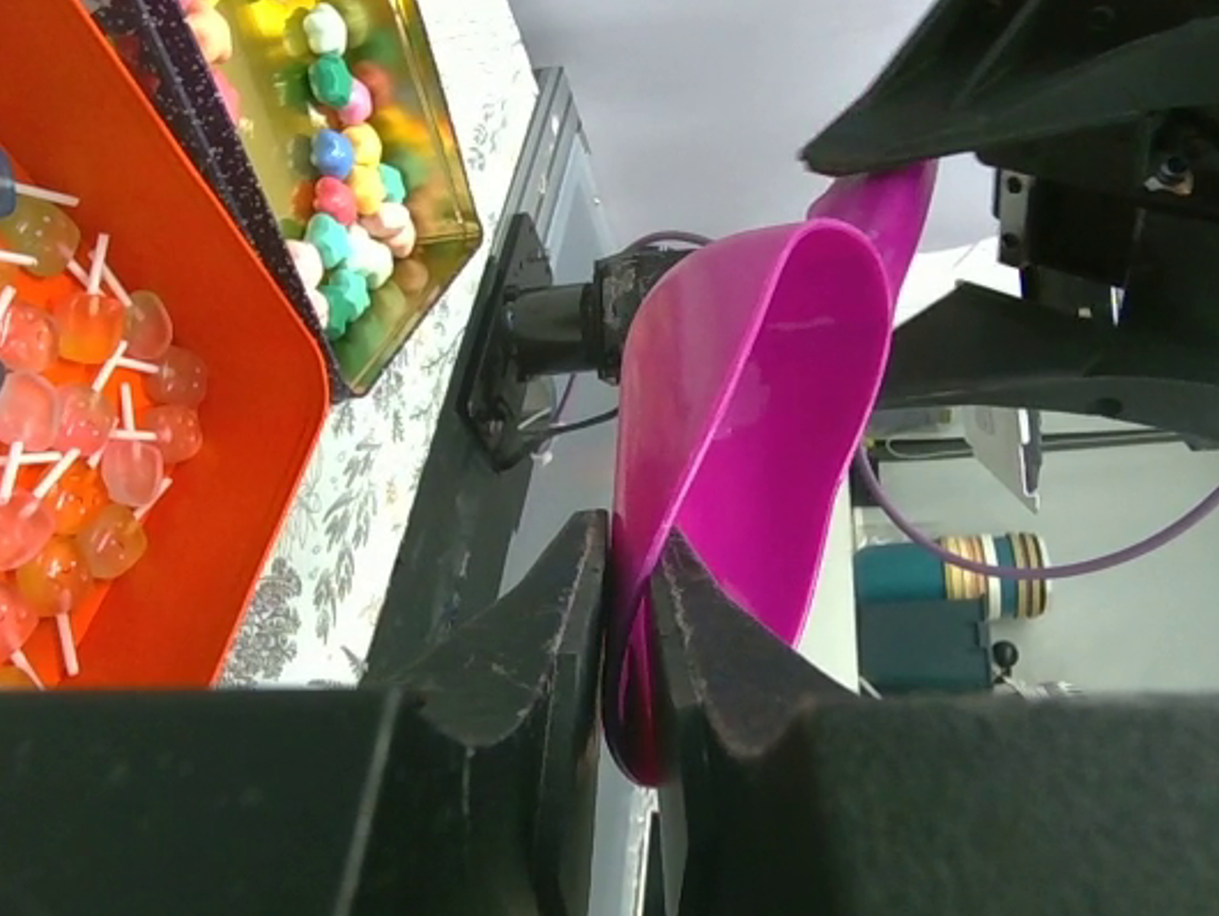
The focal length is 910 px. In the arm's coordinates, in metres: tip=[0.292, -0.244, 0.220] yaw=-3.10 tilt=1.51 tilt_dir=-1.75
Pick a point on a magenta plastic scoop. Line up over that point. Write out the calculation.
Magenta plastic scoop: pixel (796, 327)
Going straight down, the gripper lands: left of the picture
Gap right in the picture ≈ 0.025 m
Gap up in the picture ≈ 0.051 m
Picture right, in the arm's axes = (cos(yaw), sin(yaw)) = (cos(-3.10), sin(-3.10)) = (-0.999, -0.042)
Picture up, in the arm's axes = (-sin(yaw), cos(yaw)) = (0.042, -0.999)
Move = gap right · picture right + gap up · picture up = 0.025 · (-0.999, -0.042) + 0.051 · (0.042, -0.999) = (-0.023, -0.052) m
Target = tip + move = (0.292, -0.244) + (-0.023, -0.052) = (0.269, -0.296) m
Length of the move = √((-0.023)² + (-0.052)²) = 0.057 m
Lined up before moving (within 0.02 m)? 0.057 ≥ 0.02, so no
